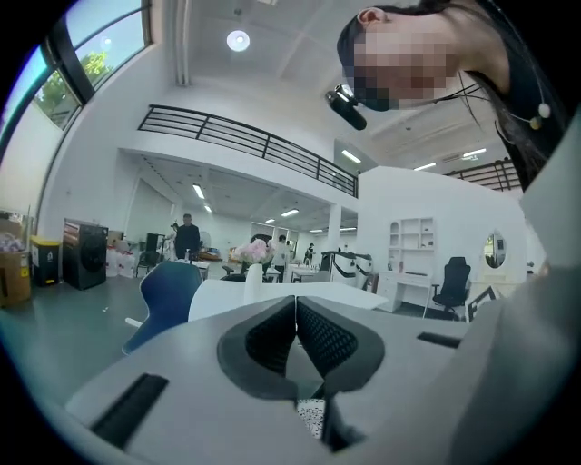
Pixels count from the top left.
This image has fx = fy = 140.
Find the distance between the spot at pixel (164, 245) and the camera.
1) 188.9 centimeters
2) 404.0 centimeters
2

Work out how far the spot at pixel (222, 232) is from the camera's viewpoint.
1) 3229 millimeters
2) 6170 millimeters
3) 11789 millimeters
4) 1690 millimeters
2

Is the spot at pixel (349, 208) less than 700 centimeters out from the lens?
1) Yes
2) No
1

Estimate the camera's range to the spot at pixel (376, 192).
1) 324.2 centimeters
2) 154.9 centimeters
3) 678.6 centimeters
1

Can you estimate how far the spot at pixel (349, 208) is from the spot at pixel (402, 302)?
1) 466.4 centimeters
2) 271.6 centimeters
2

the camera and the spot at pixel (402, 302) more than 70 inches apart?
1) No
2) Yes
2

